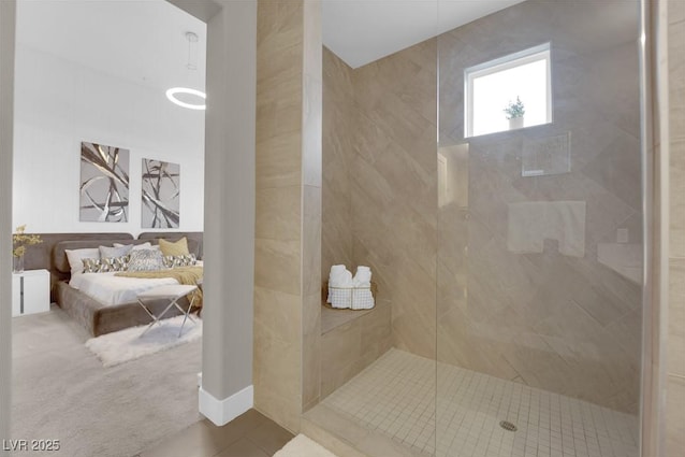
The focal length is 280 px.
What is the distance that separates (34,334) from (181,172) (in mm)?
3030

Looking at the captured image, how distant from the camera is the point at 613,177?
1.51 meters

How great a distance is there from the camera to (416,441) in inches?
57.5

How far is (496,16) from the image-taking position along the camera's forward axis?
210 centimetres

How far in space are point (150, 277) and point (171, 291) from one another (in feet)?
2.55

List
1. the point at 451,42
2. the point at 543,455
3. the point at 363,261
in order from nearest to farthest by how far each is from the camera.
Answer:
the point at 543,455 → the point at 451,42 → the point at 363,261

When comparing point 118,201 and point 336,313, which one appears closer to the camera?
point 336,313

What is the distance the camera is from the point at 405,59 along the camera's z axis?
268 cm

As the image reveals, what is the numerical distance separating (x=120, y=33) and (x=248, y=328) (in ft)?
11.7

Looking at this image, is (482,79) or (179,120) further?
(179,120)

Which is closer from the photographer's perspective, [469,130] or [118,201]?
[469,130]

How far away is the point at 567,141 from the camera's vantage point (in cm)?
177

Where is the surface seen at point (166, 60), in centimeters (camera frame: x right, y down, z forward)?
(-225, -214, 363)

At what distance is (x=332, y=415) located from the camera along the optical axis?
1.58 m

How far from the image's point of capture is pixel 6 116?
1023 mm

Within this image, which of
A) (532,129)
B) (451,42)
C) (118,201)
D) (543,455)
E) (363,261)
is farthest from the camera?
(118,201)

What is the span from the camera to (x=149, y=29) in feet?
9.88

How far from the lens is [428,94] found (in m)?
2.54

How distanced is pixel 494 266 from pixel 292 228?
1487 millimetres

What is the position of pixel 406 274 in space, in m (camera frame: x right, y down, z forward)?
(0.60, 0.44, 2.67)

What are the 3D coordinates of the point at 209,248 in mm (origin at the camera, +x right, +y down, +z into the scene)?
(-768, 119, 1640)

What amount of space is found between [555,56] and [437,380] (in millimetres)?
2289

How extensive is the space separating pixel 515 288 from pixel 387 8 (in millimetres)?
2302
